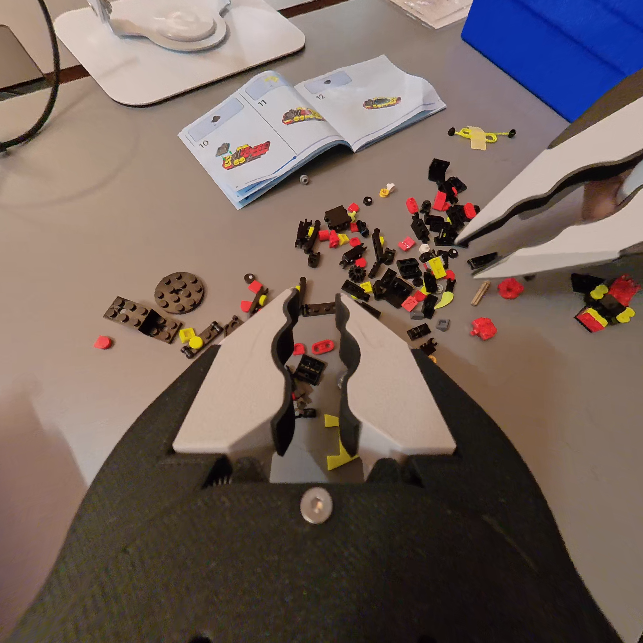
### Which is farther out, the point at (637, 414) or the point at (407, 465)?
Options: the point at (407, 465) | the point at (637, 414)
the point at (637, 414)

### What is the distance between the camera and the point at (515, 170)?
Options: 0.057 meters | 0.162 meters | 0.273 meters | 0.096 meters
0.273 meters

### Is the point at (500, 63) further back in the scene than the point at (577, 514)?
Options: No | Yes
Yes

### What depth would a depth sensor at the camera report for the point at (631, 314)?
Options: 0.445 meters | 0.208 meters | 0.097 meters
0.208 meters

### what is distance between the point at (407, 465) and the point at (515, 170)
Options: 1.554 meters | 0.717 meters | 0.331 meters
0.331 meters

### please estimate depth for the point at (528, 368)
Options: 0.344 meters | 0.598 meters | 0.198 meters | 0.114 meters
0.198 meters

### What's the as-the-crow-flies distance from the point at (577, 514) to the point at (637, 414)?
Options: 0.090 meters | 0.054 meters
0.090 meters

